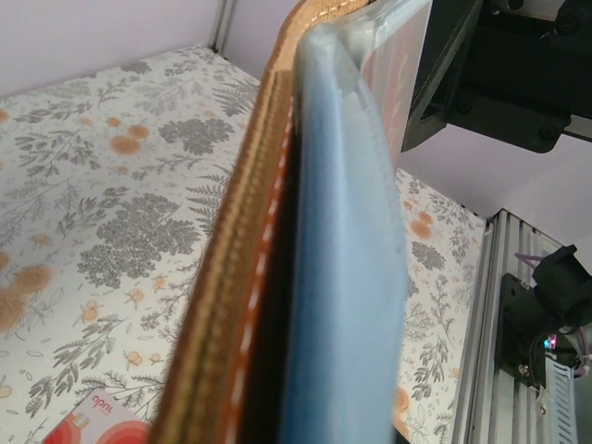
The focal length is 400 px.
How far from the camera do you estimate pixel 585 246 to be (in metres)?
0.495

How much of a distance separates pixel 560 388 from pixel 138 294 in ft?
1.835

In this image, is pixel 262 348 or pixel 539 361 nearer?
pixel 262 348

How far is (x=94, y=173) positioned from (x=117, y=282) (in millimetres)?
169

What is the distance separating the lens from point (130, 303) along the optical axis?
1.342 feet

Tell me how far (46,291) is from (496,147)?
2.554 ft

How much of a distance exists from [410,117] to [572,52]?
0.245ft

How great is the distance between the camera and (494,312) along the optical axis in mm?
604

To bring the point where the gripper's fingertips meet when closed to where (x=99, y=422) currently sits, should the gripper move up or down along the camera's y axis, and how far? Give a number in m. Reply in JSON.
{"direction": "down", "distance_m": 0.131}

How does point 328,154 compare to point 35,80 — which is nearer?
point 328,154

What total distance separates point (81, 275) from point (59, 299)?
0.108ft

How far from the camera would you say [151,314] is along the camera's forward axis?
16.10 inches

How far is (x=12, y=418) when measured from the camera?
1.021 feet

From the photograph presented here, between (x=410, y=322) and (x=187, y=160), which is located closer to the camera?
(x=410, y=322)

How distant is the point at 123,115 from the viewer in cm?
60.6

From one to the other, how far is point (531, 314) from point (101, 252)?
566mm

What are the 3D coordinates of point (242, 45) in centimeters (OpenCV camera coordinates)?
(-11.9, -39.4, 89.3)

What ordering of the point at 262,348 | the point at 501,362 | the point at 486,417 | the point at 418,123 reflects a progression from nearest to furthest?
1. the point at 262,348
2. the point at 418,123
3. the point at 486,417
4. the point at 501,362

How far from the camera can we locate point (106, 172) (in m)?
0.517

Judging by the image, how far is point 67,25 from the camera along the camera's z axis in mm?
569

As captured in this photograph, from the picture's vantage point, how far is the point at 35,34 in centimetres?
53.6

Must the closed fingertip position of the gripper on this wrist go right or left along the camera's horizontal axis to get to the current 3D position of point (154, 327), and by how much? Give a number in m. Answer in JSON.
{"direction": "left", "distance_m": 0.145}

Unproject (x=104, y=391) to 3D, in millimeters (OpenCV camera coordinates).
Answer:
(-166, 148, 347)

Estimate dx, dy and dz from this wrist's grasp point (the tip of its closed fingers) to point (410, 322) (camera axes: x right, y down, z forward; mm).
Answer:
(149, 99, 435)

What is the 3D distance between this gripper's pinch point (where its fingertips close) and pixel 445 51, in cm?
12.3

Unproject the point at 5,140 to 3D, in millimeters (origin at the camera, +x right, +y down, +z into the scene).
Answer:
(-361, -102, 493)

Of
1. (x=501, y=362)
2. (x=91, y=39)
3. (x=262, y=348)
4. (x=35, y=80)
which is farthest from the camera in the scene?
(x=91, y=39)
